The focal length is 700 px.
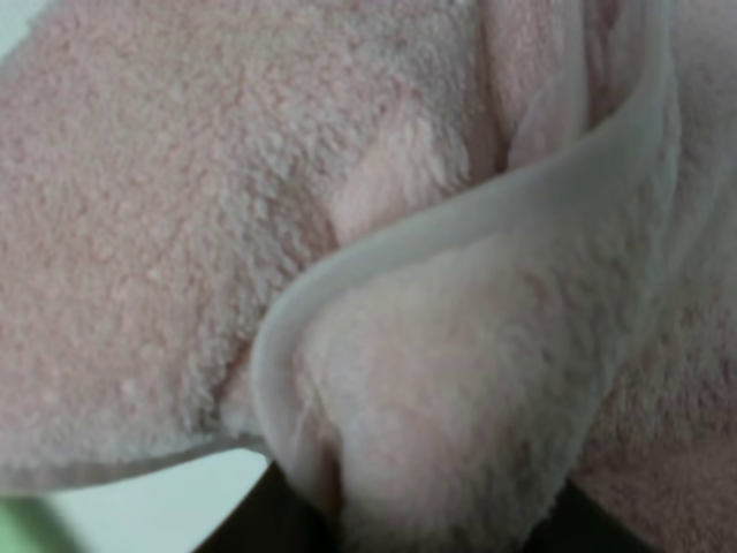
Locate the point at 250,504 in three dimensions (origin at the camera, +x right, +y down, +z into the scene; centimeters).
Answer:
(-1.6, 2.8, 9.0)

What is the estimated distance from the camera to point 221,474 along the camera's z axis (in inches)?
8.82

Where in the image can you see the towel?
[346, 229]

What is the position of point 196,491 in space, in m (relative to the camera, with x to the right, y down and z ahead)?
(-0.057, 0.067, 0.224)

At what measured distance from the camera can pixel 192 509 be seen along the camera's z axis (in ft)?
0.737

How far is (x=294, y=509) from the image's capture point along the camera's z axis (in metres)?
0.089

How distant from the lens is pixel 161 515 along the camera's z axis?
0.224 meters

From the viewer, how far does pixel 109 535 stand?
223mm

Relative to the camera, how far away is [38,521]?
221 mm

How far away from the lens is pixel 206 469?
0.223 metres

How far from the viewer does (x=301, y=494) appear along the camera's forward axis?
0.092 metres
